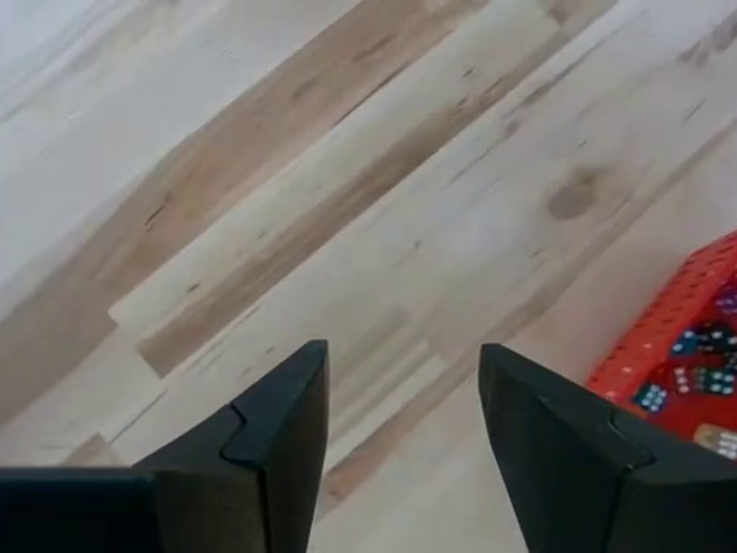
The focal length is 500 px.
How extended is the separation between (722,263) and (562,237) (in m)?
0.07

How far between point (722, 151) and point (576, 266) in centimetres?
10.4

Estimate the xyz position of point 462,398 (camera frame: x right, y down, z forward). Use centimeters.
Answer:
(4.8, 6.2, 25.4)

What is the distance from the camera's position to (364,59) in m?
0.26

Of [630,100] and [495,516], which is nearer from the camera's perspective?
[495,516]

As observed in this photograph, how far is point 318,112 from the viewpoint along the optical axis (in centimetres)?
26.1

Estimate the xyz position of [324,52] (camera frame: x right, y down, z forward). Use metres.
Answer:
(-0.023, -0.118, 0.263)

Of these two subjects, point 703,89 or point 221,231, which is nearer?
point 221,231

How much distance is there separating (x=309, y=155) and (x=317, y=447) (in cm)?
19.5

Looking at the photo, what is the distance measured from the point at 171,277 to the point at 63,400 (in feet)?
0.27

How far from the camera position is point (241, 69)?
26.0 centimetres

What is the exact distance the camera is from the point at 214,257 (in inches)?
9.92

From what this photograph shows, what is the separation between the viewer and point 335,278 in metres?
0.26

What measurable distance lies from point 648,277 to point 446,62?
0.16 m

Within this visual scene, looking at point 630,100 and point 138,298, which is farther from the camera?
point 630,100

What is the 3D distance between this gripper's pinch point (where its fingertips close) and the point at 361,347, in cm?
14.5

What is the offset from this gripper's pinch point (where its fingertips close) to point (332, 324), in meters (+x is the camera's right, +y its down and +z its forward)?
(-0.026, 0.005, 0.143)

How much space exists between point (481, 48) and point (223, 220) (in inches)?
6.50

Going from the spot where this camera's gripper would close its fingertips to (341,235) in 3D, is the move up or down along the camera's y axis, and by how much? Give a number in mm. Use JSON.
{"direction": "up", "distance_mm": 41}

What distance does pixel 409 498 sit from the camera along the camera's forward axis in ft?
0.82

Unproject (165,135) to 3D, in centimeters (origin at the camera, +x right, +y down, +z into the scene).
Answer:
(-10.6, -7.3, 25.5)

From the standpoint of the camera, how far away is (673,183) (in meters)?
0.27

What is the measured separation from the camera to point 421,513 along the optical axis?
24.8cm

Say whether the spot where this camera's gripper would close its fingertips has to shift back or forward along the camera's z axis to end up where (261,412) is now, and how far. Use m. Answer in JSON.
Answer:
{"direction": "back", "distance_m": 0.038}

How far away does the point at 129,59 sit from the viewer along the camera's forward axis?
25.7 cm
